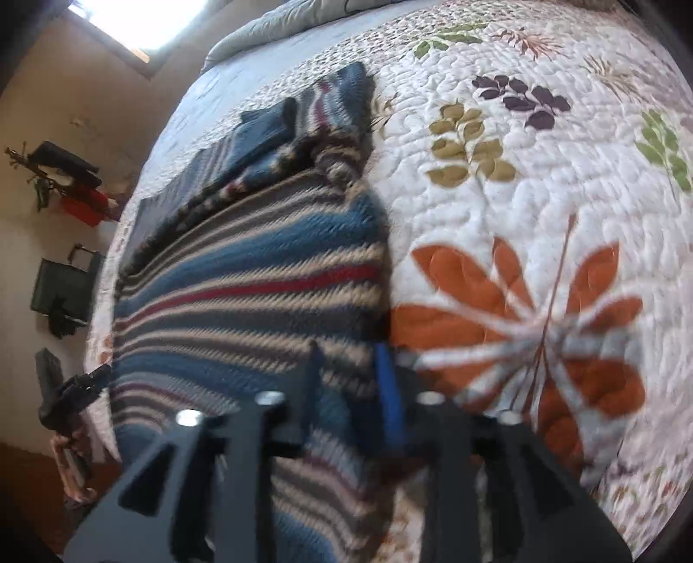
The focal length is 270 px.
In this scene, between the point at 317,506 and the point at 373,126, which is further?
the point at 373,126

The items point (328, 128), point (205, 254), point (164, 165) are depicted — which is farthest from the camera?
point (164, 165)

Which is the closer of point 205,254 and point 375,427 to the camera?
point 375,427

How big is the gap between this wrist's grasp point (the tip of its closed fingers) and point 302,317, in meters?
0.035

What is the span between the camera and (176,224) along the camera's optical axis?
268 mm

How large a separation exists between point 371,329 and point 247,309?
0.090 meters

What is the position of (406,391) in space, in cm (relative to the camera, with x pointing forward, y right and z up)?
(8.3, 2.0, -3.6)

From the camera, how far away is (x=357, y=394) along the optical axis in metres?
0.115

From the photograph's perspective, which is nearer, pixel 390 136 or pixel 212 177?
pixel 390 136

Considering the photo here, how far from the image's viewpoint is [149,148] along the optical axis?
5.624 ft

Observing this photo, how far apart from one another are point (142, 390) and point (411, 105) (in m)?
0.412

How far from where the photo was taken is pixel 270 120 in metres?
0.241

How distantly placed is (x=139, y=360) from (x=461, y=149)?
397mm

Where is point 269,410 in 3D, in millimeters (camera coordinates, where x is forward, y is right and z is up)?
(68, -23, -36)

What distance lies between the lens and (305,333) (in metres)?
0.139

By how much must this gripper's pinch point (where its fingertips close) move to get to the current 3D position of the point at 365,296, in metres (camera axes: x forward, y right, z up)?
(0.001, 0.007, 0.031)

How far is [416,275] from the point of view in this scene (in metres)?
0.130

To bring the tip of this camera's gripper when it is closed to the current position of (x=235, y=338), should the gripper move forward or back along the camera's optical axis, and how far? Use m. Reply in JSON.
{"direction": "forward", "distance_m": 0.038}

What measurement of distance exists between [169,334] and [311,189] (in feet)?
0.642

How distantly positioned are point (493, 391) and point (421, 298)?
5.6cm

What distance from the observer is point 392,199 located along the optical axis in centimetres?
16.1

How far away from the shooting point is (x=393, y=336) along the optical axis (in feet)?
0.409

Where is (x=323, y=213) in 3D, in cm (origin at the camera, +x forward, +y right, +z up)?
(16.2, -1.6, 4.5)

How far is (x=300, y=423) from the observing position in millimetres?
67

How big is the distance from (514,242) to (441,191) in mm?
56

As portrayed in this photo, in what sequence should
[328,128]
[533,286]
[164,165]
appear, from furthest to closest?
[164,165] → [328,128] → [533,286]

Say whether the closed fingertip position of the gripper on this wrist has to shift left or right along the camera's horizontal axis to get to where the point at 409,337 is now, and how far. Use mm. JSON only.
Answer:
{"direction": "right", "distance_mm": 27}
